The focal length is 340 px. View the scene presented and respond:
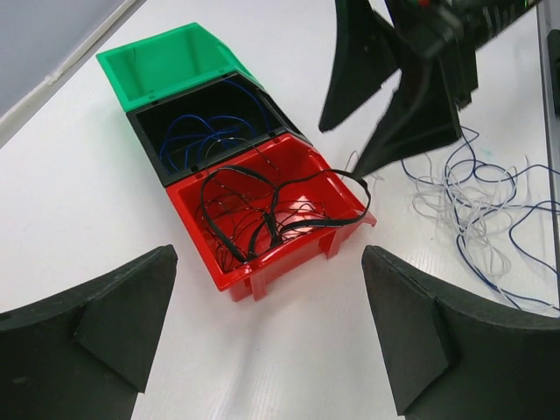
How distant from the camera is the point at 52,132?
47.1 centimetres

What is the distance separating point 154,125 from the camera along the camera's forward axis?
16.16 inches

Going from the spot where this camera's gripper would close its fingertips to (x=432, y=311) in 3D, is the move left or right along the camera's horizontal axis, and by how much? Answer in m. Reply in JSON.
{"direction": "right", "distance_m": 0.043}

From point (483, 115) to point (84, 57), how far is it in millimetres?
635

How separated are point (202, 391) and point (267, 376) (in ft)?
0.199

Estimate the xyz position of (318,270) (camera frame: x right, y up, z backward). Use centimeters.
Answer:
(3.9, -6.1, -37.2)

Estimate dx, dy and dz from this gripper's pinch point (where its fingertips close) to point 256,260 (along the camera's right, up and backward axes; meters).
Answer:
(-0.016, -0.023, -0.147)

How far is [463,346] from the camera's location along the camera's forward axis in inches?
2.74

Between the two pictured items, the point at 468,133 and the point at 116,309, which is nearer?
the point at 116,309

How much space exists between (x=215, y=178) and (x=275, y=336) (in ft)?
0.556

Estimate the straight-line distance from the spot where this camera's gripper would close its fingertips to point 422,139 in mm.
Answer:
155

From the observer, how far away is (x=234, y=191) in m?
0.383

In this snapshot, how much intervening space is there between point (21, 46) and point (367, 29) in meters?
0.516

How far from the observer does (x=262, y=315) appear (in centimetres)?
34.8

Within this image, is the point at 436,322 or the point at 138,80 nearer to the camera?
the point at 436,322

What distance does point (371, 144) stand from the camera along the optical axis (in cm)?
24.1

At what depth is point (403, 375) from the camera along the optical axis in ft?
0.341

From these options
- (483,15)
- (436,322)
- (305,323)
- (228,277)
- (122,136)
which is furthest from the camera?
(122,136)

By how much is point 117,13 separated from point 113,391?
2.345ft

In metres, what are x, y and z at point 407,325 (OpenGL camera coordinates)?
(0.037, -0.033, -0.100)

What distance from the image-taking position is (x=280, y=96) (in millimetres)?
509

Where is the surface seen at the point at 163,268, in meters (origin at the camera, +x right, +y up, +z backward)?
(-0.047, -0.021, -0.135)

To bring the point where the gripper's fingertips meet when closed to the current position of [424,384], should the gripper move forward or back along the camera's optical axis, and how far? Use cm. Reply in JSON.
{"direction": "back", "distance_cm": 6.1}

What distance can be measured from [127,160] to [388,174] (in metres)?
0.339

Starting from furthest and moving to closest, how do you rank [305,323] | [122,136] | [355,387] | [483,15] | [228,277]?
1. [122,136]
2. [305,323]
3. [355,387]
4. [228,277]
5. [483,15]

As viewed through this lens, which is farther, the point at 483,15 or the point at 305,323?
the point at 305,323

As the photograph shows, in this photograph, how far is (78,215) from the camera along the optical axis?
1.329ft
